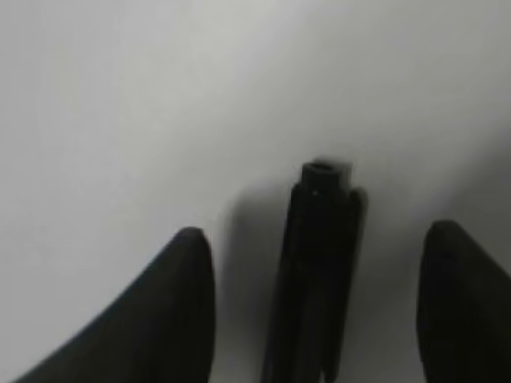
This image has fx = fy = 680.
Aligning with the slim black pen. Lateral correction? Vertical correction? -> The move is 0.2 cm to the left and 1.1 cm down.
